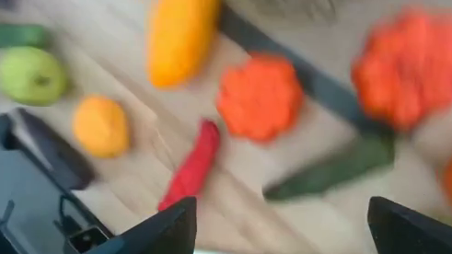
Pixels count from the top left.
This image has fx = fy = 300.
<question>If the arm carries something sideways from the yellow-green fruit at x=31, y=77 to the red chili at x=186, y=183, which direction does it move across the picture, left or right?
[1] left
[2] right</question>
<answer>[2] right</answer>
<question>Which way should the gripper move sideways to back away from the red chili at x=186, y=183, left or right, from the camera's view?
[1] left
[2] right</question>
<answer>[2] right</answer>
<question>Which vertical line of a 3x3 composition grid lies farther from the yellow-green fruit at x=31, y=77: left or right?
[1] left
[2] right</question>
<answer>[2] right</answer>
